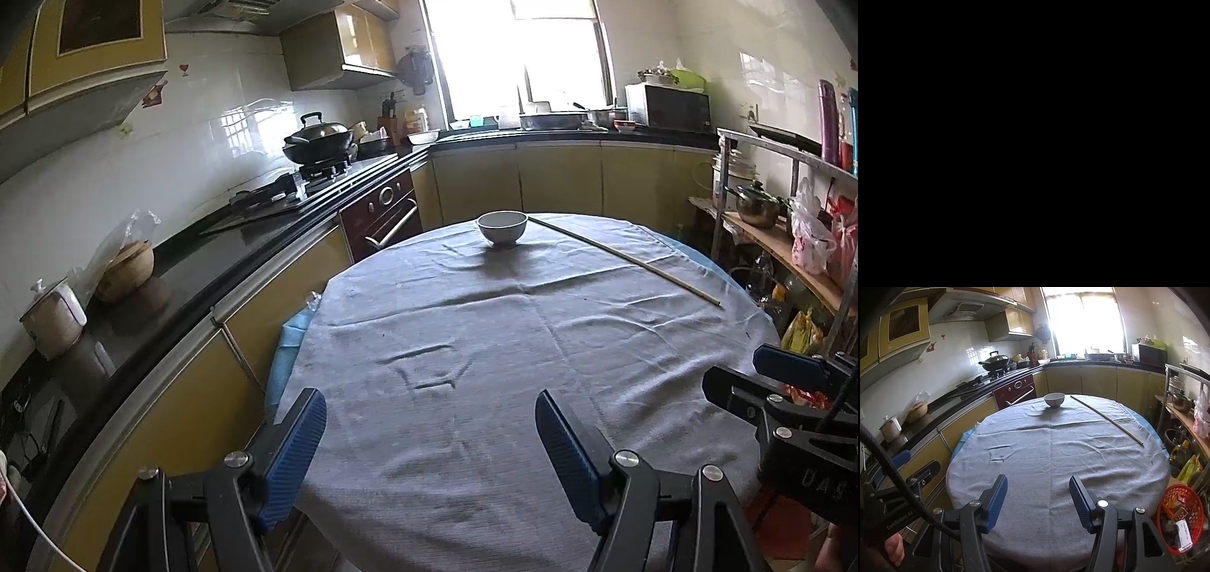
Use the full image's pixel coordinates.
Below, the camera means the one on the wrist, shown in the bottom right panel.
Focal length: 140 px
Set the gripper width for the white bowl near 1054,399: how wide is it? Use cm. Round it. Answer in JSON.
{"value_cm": 10}
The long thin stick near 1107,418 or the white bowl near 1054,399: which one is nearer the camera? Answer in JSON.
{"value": "long thin stick"}
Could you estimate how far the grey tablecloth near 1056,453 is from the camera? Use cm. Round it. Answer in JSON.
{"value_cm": 41}
